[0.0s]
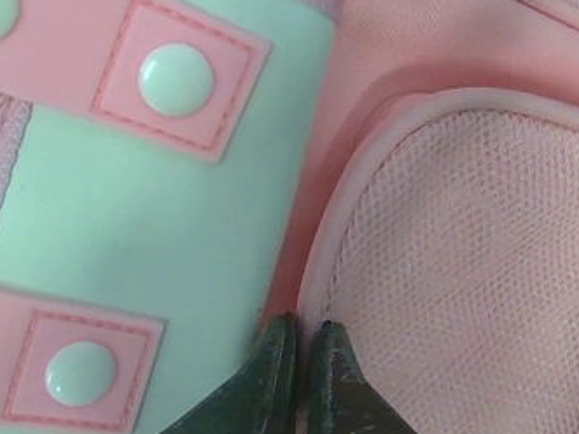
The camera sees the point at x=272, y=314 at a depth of 151 mm.
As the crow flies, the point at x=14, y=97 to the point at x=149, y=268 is 38 mm.
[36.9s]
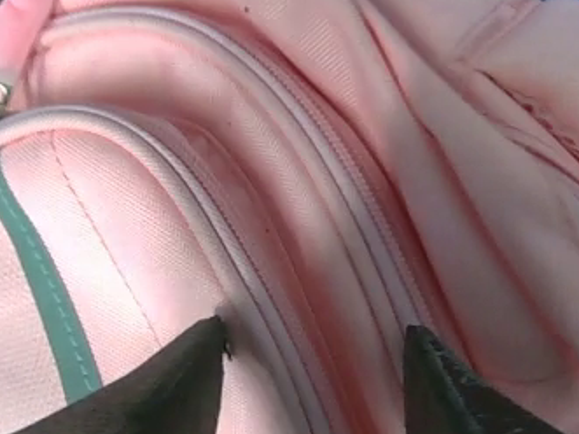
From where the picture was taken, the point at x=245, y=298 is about 138 mm away.
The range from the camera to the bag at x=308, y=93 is 152 mm.
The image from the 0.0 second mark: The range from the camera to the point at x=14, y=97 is 119 mm.
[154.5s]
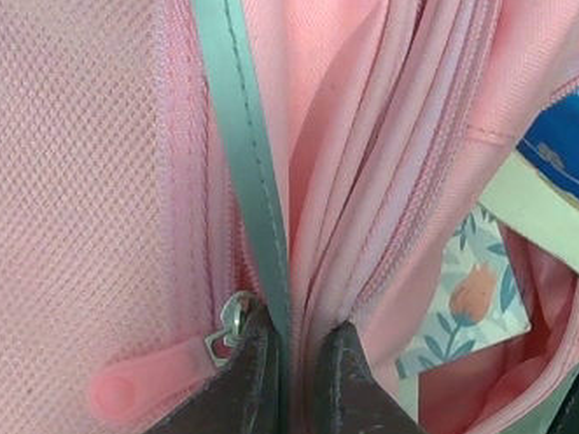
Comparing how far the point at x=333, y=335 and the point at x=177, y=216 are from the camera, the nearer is the point at x=333, y=335.
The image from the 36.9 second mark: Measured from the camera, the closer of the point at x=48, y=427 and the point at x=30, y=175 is the point at x=48, y=427.
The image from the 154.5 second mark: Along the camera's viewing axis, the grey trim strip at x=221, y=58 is 139 mm out.
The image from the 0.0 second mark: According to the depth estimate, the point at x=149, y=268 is 131 mm from the camera.
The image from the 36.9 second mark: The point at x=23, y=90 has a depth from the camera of 174 mm.
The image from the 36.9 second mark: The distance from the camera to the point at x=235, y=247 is 140 mm.
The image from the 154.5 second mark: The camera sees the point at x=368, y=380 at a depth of 104 mm.
